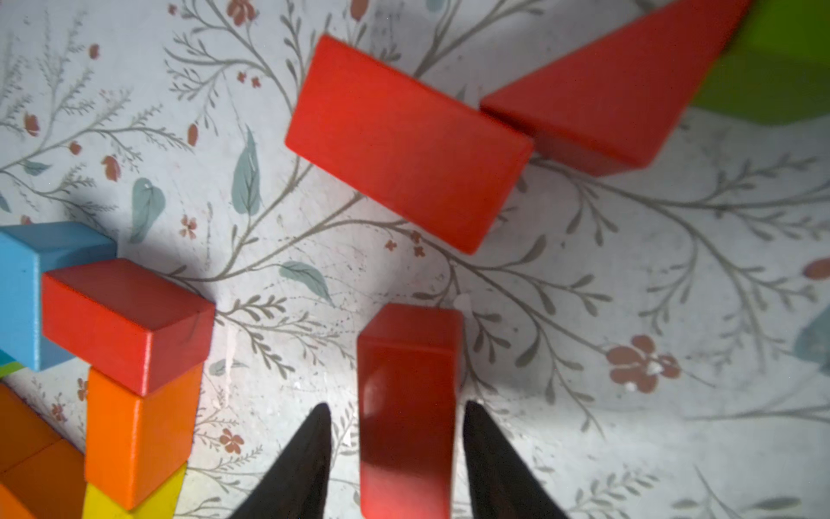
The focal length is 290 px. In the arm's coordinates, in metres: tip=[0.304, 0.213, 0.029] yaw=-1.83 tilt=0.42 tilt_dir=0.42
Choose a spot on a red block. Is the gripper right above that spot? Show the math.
Red block: at (409, 404)
Where the gripper would land: (403, 420)
Error right in the picture ≈ 0.005 m
Error up in the picture ≈ 0.014 m
Picture right, in the arm's axes = (cos(yaw), sin(yaw)) = (cos(-1.83), sin(-1.83)) = (-0.256, -0.967)
Picture up, in the arm's axes = (-sin(yaw), cos(yaw)) = (0.967, -0.256)
Move = error right · picture right + error up · picture up = 0.005 · (-0.256, -0.967) + 0.014 · (0.967, -0.256) = (0.012, -0.008) m
New position = tip + move = (0.304, 0.213) + (0.012, -0.008) = (0.316, 0.205) m
Length of the move = √(0.012² + (-0.008)²) = 0.014 m
Lined up (within 0.02 m)? 0.014 < 0.02, so yes
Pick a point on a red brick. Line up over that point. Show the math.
Red brick: at (403, 143)
Where the gripper would land: (403, 420)
Error right in the picture ≈ 0.003 m
Error up in the picture ≈ 0.079 m
Picture right, in the arm's axes = (cos(yaw), sin(yaw)) = (cos(-1.83), sin(-1.83)) = (-0.256, -0.967)
Picture up, in the arm's axes = (-sin(yaw), cos(yaw)) = (0.967, -0.256)
Move = error right · picture right + error up · picture up = 0.003 · (-0.256, -0.967) + 0.079 · (0.967, -0.256) = (0.076, -0.023) m
New position = tip + move = (0.304, 0.213) + (0.076, -0.023) = (0.380, 0.190) m
Length of the move = √(0.076² + (-0.023)²) = 0.079 m
Lined up before moving (within 0.02 m)? 0.079 ≥ 0.02, so no
